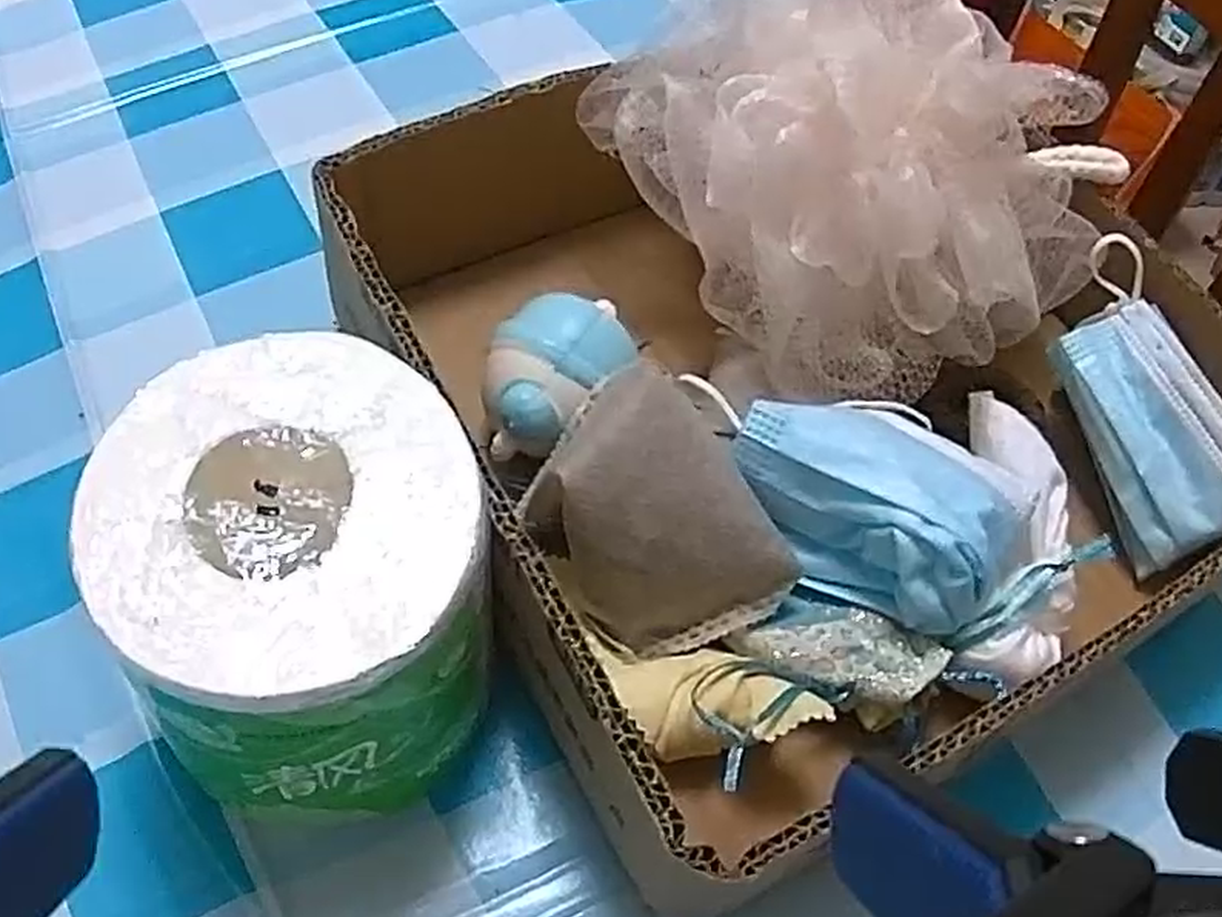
Operator: If I'm facing the camera, should I look to my left or right of the toilet paper roll to find the pink bath pouf?
Robot: Left.
Operator: Splitting the photo down the middle, which half would be safe to throw away if the pink bath pouf is needed, left or right?
Robot: Left.
Operator: If y coordinates were measured upward from the bottom edge of the photo, which of the toilet paper roll or the pink bath pouf would have the smaller y?
Robot: The toilet paper roll.
Operator: With sorted(objs, key=lambda o: -o.x), would the toilet paper roll appear after or before a detection at the image's centre column?
Robot: After.
